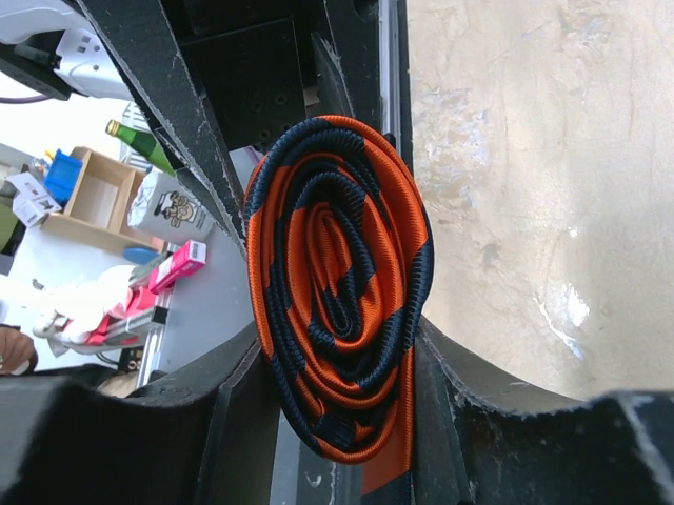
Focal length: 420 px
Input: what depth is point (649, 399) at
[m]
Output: About 0.033 m
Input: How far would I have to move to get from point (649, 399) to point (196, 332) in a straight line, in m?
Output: About 0.664 m
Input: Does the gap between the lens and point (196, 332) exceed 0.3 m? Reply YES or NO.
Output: YES
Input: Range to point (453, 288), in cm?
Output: About 34.8 cm
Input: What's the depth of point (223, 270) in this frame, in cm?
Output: About 63.6 cm
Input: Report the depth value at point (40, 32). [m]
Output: About 0.375 m
